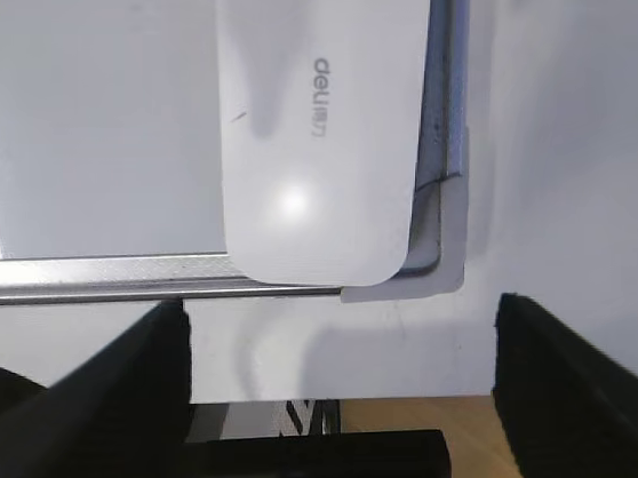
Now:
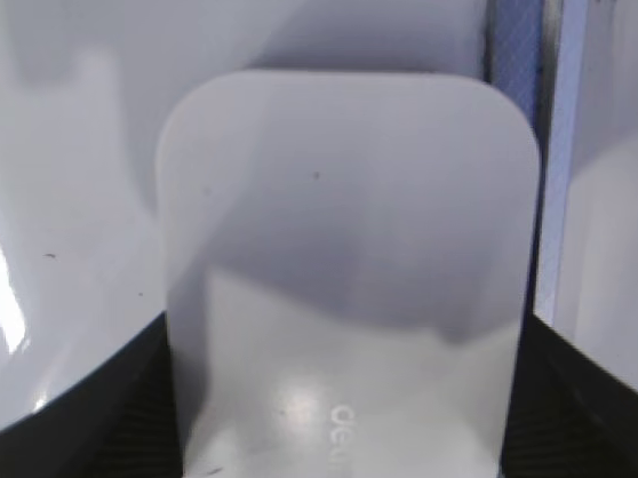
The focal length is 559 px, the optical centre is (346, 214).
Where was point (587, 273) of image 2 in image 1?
[491, 55]
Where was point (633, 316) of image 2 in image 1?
[525, 92]
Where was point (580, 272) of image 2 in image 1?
[486, 54]
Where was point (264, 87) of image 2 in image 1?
out of view
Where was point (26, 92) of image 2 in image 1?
out of view
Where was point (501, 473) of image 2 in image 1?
[419, 133]
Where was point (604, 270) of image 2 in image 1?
[502, 53]
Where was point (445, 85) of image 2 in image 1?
out of view
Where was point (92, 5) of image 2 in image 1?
out of view
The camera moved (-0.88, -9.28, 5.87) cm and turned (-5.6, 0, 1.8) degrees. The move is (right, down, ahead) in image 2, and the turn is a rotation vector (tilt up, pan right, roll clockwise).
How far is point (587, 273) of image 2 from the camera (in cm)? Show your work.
In image 1: (491, 55)
Lens distortion: small
Without the rotation = (491, 55) rotated by (5.6, 0, -1.8) degrees = (490, -11)
Parallax in y = -11 - 273 = -284 px
Pixels from centre = -11 - 214 = -225 px
Depth = (focal length * move down - pixels from centre * move ahead) / parallax = (559 * (-9.28) - (-225) * 5.87) / (-284) = (-5187.52 - (-1320.75)) / (-284) = -3866.77 / (-284) = 13.6 cm
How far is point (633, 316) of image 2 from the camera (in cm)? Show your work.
In image 1: (525, 92)
Lens distortion: small
Without the rotation = (525, 92) rotated by (5.6, 0, -1.8) degrees = (525, 28)
Parallax in y = 28 - 316 = -288 px
Pixels from centre = 28 - 214 = -186 px
Depth = (focal length * move down - pixels from centre * move ahead) / parallax = (559 * (-9.28) - (-186) * 5.87) / (-288) = (-5187.52 - (-1091.82)) / (-288) = -4095.7 / (-288) = 14.2 cm
